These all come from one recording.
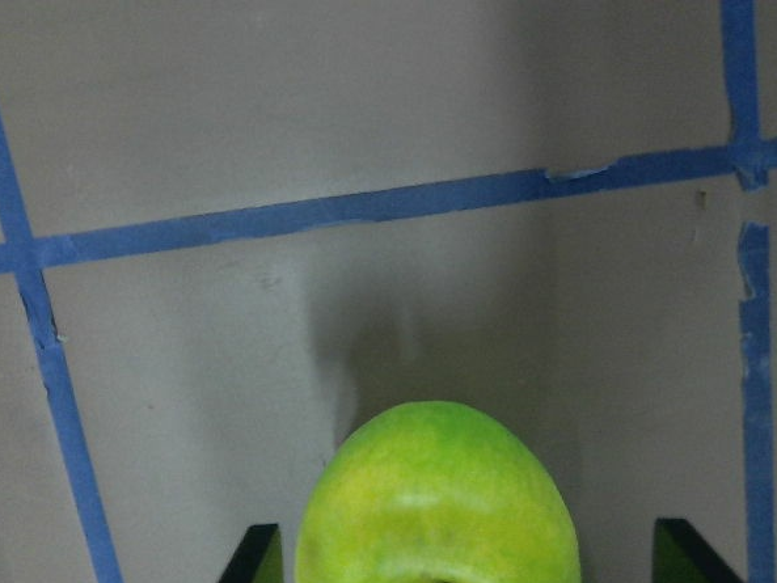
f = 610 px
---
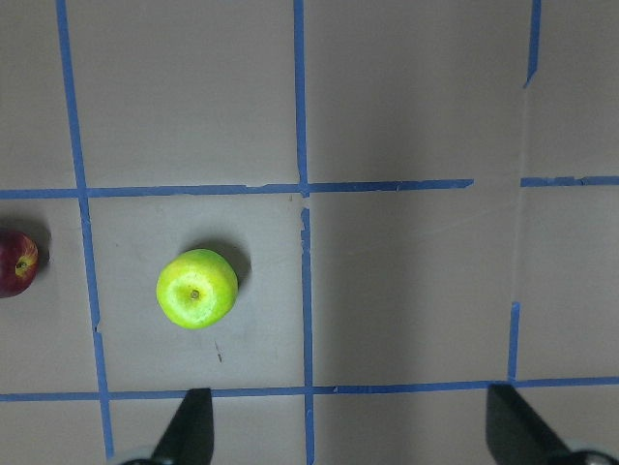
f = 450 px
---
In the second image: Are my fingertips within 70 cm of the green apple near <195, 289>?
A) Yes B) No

A) Yes

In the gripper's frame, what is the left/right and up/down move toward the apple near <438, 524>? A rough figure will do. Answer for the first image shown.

1 cm left; 1 cm up

